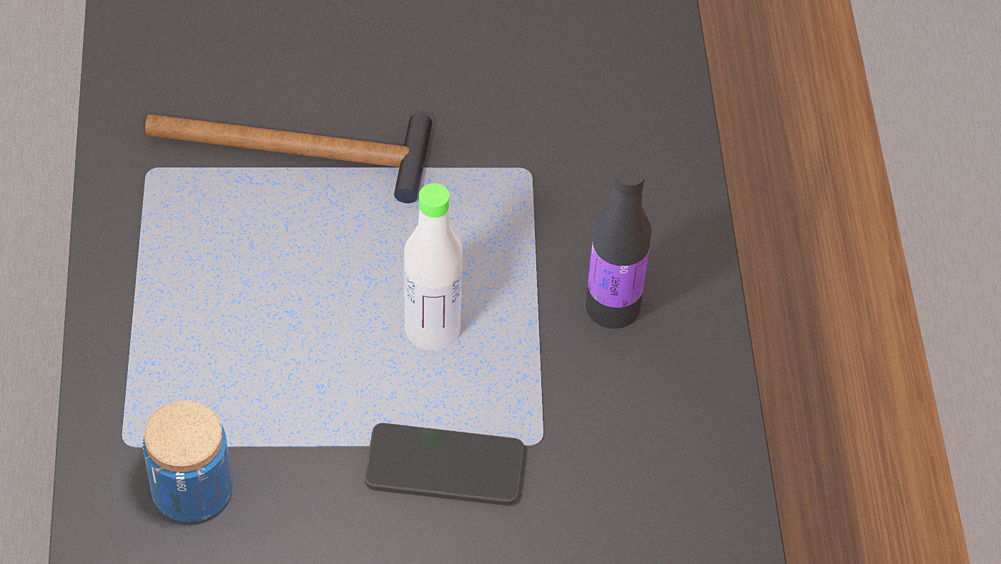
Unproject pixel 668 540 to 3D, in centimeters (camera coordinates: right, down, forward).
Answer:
(17.1, 26.2, 218.9)

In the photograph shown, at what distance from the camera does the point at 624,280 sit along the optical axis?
2.266 metres

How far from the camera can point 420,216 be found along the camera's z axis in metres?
2.159

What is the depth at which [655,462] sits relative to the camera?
88.26 inches

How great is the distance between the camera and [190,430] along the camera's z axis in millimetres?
2115

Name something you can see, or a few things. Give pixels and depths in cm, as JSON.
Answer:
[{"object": "hammer", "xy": [311, 145], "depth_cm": 244.2}, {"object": "jar", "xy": [187, 461], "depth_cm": 209.4}]

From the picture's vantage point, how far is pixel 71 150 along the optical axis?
11.148 feet

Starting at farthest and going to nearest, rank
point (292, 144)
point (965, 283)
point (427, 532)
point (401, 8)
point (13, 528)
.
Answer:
point (965, 283)
point (13, 528)
point (401, 8)
point (292, 144)
point (427, 532)

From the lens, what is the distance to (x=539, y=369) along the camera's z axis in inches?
90.63

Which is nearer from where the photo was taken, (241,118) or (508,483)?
(508,483)

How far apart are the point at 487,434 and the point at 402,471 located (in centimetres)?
9.8

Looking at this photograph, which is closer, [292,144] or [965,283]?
[292,144]

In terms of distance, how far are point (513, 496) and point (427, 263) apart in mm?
253

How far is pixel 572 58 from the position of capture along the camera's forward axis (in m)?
2.565

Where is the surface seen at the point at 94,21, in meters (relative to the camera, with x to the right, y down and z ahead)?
(-0.484, -0.311, 2.574)

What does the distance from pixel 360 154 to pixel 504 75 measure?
0.717ft

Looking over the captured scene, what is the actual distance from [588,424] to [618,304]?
0.440 ft

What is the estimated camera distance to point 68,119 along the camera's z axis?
343.5cm
